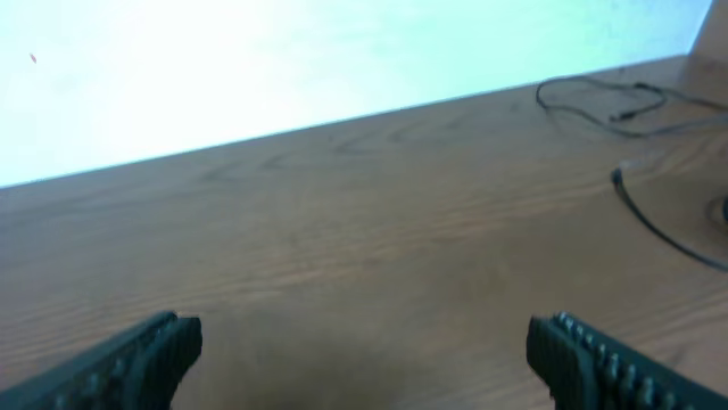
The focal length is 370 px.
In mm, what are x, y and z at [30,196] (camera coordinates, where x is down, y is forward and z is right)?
(-12, 518, -478)

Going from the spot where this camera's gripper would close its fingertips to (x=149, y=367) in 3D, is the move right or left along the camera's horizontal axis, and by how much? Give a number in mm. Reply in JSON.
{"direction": "left", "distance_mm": 46}

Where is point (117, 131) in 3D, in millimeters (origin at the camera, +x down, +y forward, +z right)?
(-109, 543, -370)

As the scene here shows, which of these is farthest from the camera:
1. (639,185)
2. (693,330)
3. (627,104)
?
(627,104)

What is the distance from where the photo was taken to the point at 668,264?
14.14 inches

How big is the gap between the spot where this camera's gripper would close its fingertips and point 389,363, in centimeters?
22.0

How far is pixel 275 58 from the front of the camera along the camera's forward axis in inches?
22.33

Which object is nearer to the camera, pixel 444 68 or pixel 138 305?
pixel 138 305

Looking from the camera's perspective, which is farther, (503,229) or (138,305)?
(503,229)

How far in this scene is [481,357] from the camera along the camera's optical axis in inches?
11.58

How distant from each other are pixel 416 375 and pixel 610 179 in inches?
14.92

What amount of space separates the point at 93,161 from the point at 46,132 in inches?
2.57

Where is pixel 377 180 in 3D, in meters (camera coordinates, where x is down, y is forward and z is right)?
(-0.034, 0.505, 0.014)

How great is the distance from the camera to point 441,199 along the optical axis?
0.464m

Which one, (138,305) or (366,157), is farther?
(366,157)

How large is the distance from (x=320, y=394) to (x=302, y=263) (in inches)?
5.54

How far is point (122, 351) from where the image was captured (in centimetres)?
7.0

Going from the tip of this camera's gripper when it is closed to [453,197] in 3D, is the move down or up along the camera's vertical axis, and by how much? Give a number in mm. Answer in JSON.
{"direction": "up", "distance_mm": 43}

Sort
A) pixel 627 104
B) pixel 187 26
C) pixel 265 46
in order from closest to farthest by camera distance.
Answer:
pixel 187 26 < pixel 265 46 < pixel 627 104

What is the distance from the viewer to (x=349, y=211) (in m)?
0.454

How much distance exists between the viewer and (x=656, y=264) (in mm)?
360

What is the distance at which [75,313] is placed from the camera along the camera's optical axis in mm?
348

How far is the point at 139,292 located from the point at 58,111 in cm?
32.3

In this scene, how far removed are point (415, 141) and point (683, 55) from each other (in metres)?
0.765

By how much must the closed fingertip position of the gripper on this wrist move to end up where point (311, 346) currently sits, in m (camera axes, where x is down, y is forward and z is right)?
(0.085, 0.214, -0.046)

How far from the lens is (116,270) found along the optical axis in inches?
15.47

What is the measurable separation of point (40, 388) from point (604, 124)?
0.722 meters
